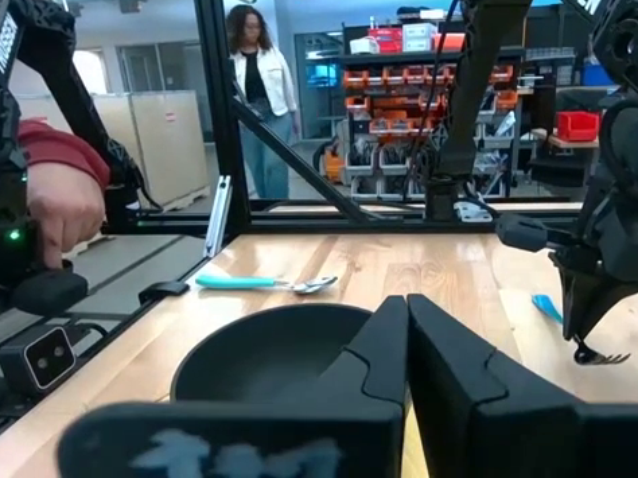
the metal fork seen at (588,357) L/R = right
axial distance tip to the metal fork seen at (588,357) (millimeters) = 228
